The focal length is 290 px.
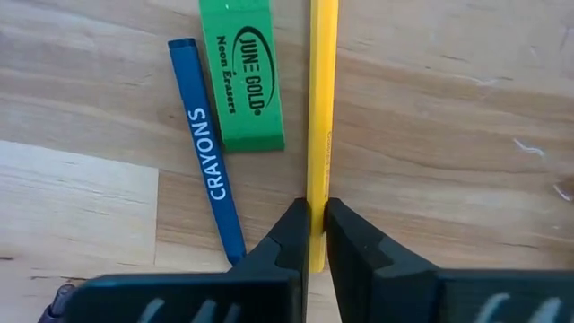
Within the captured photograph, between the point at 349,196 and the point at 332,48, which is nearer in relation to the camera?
the point at 332,48

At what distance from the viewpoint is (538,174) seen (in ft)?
0.362

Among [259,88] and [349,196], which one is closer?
[259,88]

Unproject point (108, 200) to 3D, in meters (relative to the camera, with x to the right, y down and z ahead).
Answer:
(-0.066, 0.014, 0.103)

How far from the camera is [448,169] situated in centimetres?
10.7

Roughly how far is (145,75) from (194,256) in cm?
6.9

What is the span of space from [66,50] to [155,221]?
0.061 m

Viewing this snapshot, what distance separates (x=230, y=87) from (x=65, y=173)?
6.6 centimetres

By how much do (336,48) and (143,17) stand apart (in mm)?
57

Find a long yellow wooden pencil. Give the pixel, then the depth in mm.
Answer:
[322, 108], 91 mm

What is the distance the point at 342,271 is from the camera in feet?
0.264

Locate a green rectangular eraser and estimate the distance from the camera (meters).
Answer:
(247, 75), 0.083 meters

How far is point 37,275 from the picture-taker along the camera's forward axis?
0.373 feet

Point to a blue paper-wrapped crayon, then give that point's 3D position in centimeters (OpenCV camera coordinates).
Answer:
(208, 180), at (-2.8, 0.6, 9.6)

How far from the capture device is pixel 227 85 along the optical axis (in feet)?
0.276

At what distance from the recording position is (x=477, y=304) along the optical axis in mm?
36

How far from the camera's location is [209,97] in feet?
0.300

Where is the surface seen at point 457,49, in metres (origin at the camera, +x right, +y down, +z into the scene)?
(0.052, -0.036, 0.091)

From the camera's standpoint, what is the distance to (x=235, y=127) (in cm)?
8.9
